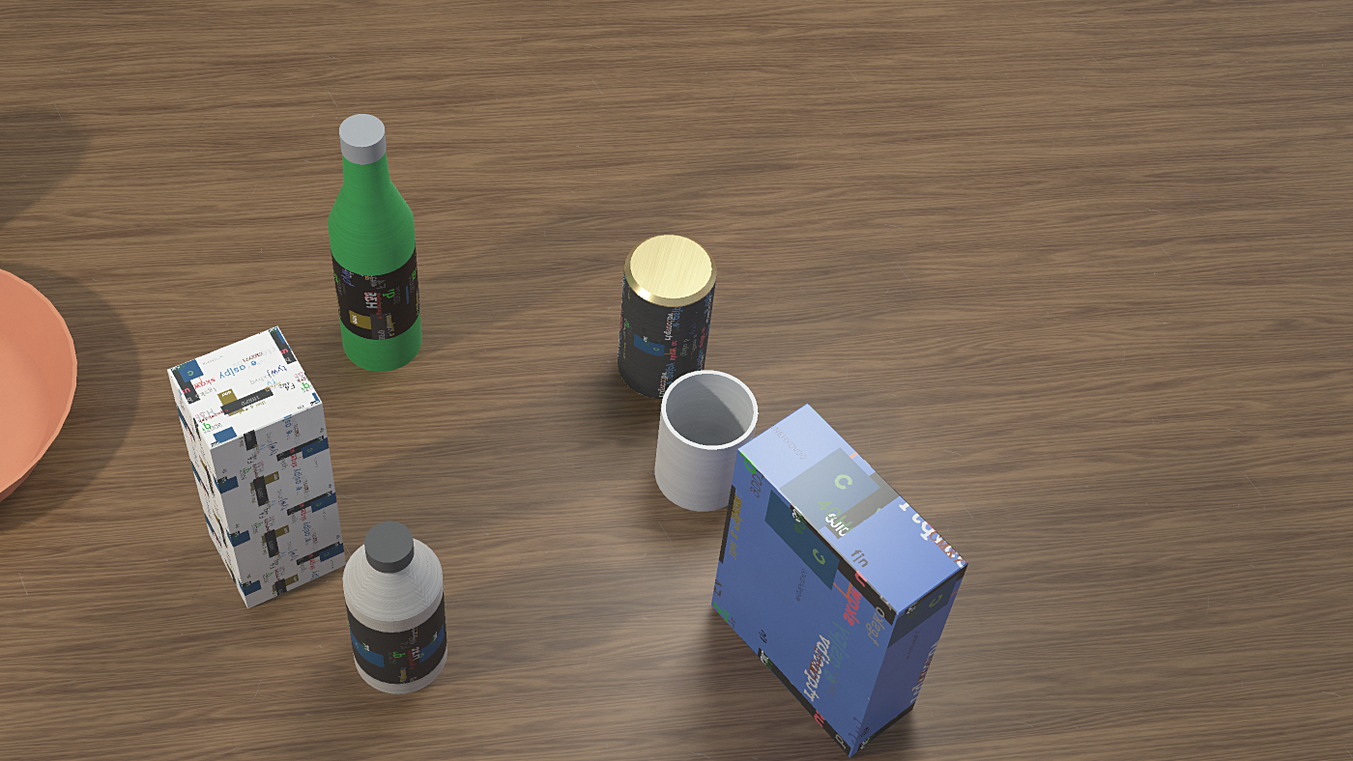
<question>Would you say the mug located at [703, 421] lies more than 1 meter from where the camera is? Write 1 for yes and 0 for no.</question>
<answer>1</answer>
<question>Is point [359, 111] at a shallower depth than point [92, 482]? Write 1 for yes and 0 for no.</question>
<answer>0</answer>
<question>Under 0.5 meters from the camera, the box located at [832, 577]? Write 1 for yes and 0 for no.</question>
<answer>0</answer>
